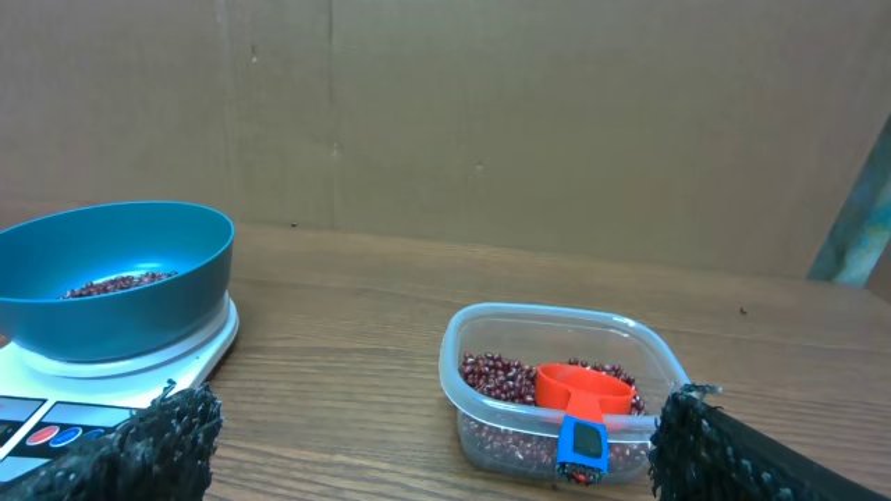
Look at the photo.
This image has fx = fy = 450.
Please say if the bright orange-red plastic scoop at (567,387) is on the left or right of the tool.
right

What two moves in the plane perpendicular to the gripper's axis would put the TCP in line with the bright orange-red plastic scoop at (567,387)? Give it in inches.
3.0 to the right, 4.8 down

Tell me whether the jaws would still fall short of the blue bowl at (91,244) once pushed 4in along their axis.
yes

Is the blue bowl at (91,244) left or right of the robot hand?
left

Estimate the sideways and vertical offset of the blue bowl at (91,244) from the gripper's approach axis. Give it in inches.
12.0 to the left, 3.4 down

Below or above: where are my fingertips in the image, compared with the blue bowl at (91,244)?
below

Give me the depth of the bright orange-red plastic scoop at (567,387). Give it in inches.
11.0

